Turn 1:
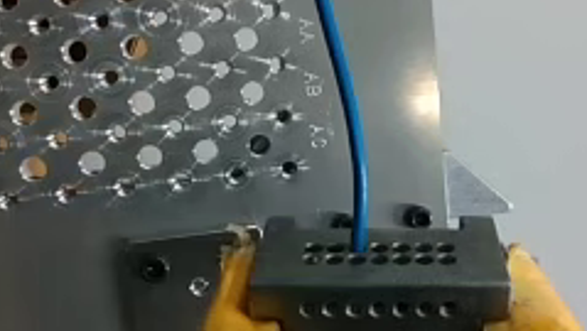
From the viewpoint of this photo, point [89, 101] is 10.9 in away.
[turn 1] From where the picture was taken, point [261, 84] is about 11.0 in away.
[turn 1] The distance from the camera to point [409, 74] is 11.2 in.
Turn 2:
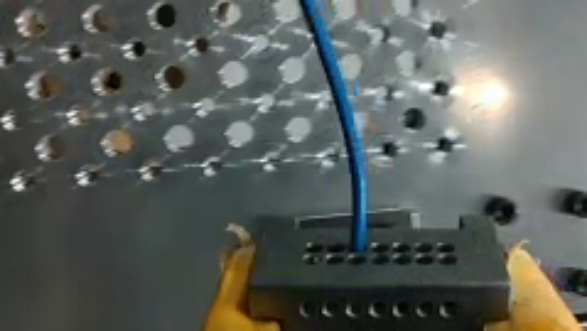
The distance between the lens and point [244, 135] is 9.9 in.
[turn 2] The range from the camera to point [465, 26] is 9.9 in.
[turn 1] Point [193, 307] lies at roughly 11.1 in from the camera.
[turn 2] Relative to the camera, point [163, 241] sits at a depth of 10.1 in.
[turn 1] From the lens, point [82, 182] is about 10.9 in away.
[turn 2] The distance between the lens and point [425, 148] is 10.1 in.
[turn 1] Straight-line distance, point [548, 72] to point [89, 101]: 7.5 in.
